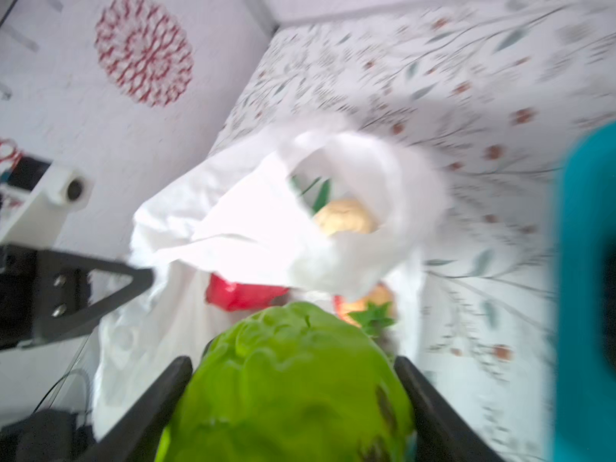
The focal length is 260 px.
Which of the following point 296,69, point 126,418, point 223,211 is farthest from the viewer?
point 296,69

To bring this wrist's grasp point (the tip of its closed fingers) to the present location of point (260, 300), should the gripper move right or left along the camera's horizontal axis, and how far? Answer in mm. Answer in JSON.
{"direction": "left", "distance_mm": 47}

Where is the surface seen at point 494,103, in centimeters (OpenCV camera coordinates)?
(19.2, -12.4, 27.7)

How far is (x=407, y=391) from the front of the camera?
3.19 inches

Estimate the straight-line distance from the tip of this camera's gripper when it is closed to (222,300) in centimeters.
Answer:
20.8

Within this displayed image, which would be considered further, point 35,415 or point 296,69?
point 296,69

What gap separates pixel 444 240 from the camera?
26.0cm

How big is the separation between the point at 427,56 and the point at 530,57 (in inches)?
4.26

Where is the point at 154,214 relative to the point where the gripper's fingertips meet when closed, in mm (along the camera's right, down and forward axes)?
(-109, -60, 92)

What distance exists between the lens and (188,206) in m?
0.185

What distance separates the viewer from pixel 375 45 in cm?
39.4

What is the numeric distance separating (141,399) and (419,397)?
77 millimetres

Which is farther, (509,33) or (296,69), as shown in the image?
(296,69)

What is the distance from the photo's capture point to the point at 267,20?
23.70 inches

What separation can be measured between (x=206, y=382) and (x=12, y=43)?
1.985 feet

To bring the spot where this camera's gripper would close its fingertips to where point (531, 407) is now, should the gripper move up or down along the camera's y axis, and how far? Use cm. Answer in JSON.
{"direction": "down", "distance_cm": 6.9}

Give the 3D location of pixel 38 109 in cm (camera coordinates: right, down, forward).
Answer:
(-46.3, -19.6, 40.8)

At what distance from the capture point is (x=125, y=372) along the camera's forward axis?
224mm

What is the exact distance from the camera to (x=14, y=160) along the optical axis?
411 millimetres

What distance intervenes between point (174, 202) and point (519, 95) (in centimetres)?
33.7

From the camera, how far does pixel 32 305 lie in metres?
0.175

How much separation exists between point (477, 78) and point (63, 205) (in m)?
0.432

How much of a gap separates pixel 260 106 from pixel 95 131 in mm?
324

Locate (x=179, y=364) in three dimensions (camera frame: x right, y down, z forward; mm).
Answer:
(-43, 41, 84)

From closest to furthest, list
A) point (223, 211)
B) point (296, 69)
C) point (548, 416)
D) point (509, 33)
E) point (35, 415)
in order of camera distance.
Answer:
point (223, 211) → point (548, 416) → point (509, 33) → point (35, 415) → point (296, 69)

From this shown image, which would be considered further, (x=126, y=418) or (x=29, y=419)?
(x=29, y=419)

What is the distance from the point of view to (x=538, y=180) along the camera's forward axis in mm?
237
